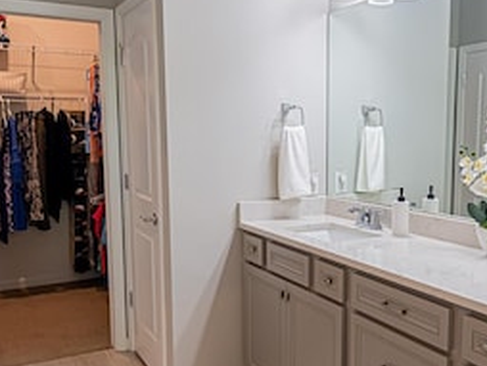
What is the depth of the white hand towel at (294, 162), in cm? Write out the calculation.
Edges: (292, 124), (295, 198)
Physical span ≈ 38.3 cm
Span in the image = √((295 - 292)² + (198 - 124)²) = 74 px
Focal length ≈ 550 px
Depth = focal length × physical span / span in the image = 550 × 38.3 / 74 = 284.7 cm
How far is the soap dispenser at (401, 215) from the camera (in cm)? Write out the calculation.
Edges: (400, 187), (400, 236)
Physical span ≈ 22.8 cm
Span in the image = 236 - 187 = 49 px
Depth = focal length × physical span / span in the image = 550 × 22.8 / 49 = 255.9 cm
